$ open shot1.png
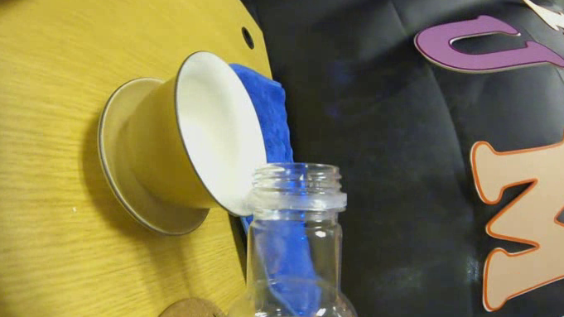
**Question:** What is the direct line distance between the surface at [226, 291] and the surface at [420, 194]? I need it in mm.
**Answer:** 370

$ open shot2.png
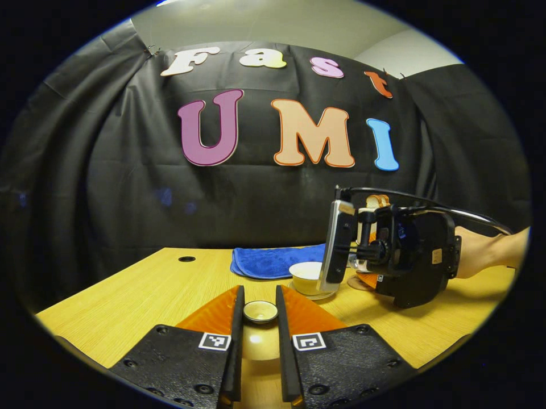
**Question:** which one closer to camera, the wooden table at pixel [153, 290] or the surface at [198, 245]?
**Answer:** wooden table at pixel [153, 290]

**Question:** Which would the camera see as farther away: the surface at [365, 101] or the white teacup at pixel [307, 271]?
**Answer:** surface at [365, 101]

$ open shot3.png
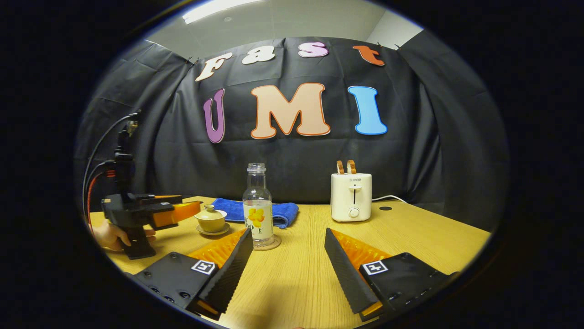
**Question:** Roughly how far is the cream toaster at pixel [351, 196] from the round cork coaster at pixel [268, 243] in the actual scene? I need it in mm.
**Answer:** 267

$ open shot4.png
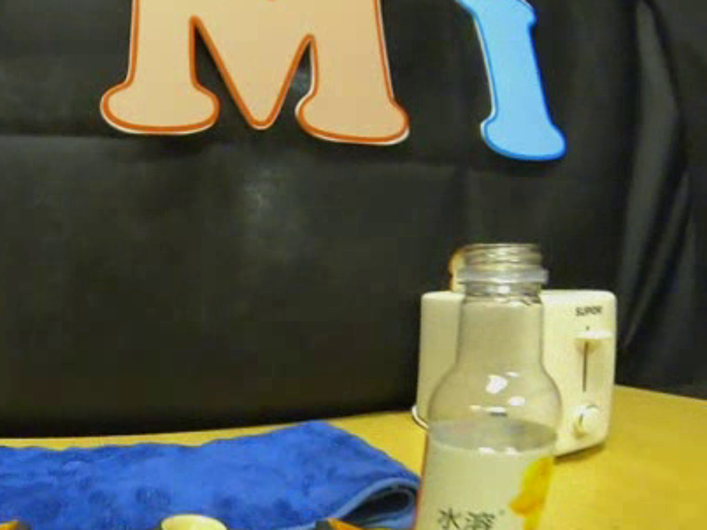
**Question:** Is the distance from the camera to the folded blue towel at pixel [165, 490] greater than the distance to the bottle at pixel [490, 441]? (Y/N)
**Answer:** Y.

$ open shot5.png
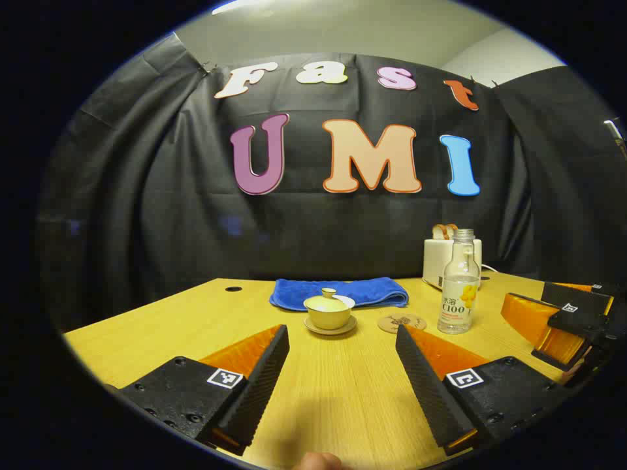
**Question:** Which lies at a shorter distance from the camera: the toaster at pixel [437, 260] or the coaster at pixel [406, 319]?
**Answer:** coaster

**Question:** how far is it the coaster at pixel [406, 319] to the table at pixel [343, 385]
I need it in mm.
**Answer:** 214

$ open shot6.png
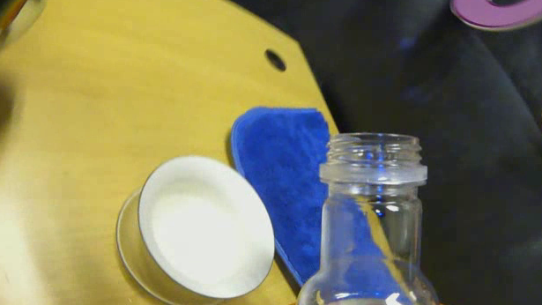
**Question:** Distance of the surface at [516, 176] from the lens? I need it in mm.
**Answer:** 292

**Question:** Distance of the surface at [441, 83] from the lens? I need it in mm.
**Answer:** 399

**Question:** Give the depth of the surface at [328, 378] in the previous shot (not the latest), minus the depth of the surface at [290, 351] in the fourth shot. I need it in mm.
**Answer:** -392

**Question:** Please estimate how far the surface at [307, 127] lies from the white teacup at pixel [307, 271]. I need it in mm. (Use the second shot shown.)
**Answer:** 597

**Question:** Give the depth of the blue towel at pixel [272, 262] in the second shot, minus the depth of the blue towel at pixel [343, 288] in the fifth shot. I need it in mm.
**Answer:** -75

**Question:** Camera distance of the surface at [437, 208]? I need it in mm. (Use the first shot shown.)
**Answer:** 400

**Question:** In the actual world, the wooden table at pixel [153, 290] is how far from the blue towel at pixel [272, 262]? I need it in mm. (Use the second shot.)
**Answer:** 278

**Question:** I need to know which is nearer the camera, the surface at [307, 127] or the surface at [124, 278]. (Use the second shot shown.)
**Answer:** surface at [124, 278]

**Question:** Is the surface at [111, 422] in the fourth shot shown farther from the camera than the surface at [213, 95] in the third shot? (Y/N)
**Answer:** N.

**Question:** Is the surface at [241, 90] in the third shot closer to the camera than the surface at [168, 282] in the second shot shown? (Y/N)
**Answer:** N.

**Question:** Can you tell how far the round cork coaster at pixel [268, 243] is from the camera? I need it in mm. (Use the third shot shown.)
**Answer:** 285

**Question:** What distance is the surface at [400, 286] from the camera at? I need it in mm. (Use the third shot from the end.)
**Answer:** 633

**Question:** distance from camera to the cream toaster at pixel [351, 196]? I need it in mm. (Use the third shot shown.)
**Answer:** 390

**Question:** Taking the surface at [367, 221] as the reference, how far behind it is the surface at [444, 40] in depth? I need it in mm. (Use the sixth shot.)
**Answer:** 313

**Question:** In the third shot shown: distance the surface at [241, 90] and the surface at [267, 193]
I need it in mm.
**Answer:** 711

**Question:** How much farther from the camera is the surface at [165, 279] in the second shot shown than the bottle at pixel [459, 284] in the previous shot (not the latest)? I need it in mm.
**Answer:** 67

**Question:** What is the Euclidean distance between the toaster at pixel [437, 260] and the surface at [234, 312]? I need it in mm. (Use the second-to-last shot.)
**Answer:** 550

